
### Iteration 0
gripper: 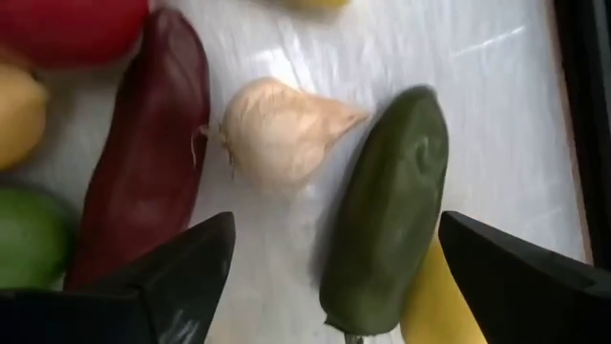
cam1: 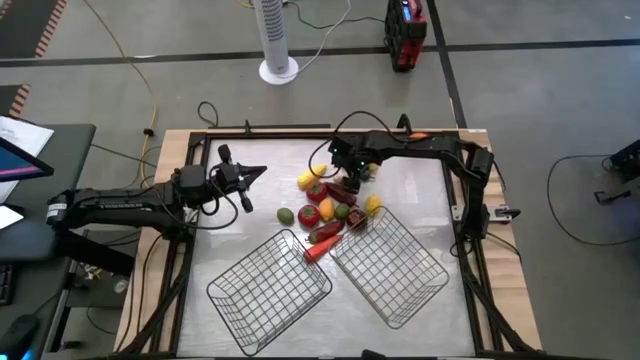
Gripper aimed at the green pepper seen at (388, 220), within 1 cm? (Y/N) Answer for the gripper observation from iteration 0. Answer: N

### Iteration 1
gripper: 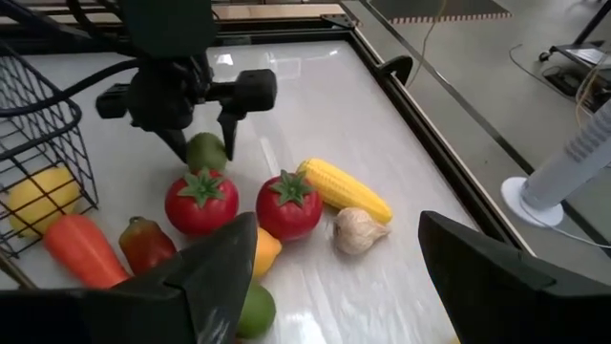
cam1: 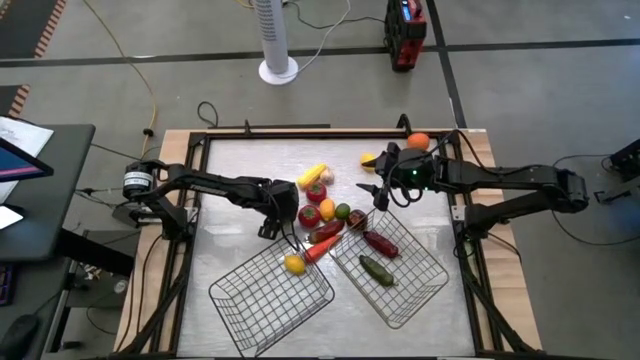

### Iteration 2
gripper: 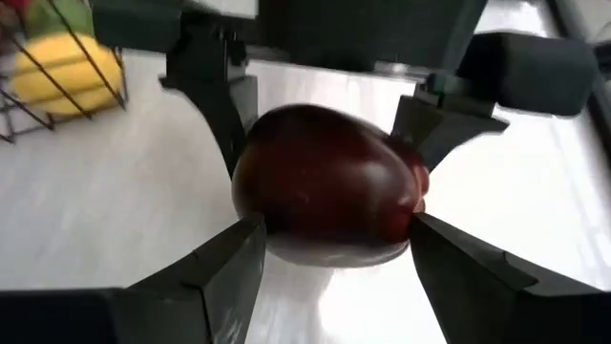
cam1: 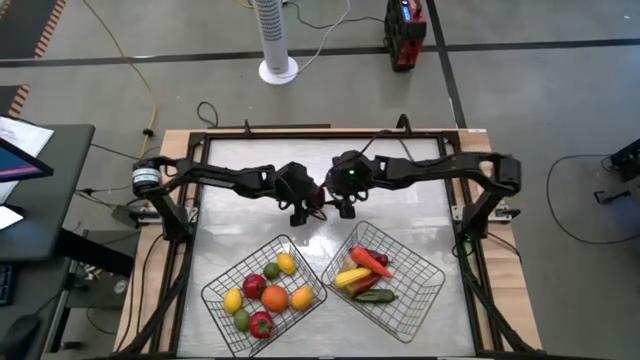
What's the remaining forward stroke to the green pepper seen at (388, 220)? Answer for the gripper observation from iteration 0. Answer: ~3.4 cm
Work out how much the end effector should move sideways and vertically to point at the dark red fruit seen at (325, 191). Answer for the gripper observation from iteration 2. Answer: left by 0.5 cm and up by 1.3 cm
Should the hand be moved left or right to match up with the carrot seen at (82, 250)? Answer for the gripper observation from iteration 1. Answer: left
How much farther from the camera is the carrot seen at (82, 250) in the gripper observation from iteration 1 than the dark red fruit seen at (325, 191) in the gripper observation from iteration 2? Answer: 17.1 cm
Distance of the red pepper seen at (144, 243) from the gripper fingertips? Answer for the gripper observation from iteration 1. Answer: ~24.7 cm
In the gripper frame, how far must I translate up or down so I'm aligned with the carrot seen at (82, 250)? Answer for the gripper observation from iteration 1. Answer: down by 10.6 cm
